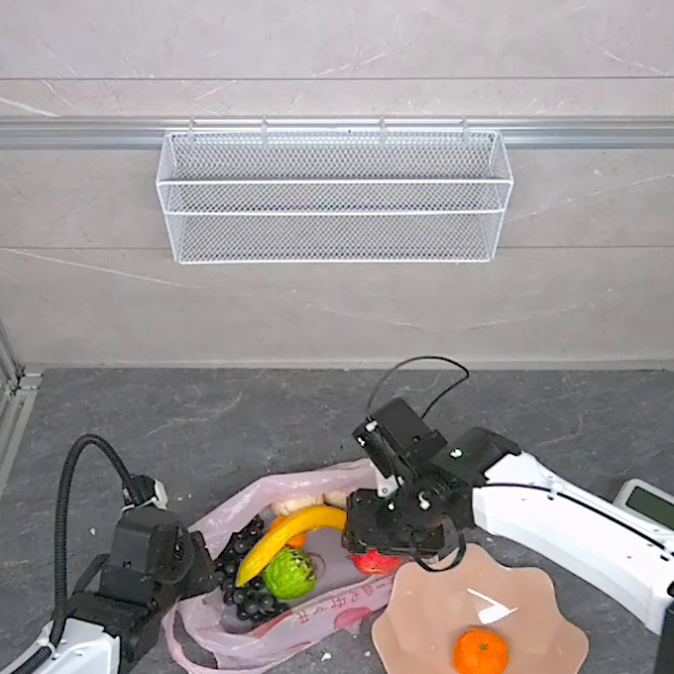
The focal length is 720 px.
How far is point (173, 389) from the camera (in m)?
1.213
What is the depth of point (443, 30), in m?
0.849
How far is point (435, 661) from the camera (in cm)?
89.6
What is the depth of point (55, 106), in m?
0.921
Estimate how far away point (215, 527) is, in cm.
90.6
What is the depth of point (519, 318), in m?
1.203
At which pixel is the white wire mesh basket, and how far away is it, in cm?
(465, 176), 93.9 cm
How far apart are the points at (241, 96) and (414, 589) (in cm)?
66.4
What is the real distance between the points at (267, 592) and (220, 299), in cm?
48.5
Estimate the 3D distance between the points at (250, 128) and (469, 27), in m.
0.286
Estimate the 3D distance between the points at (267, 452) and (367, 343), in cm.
26.9
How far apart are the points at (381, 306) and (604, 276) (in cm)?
35.1
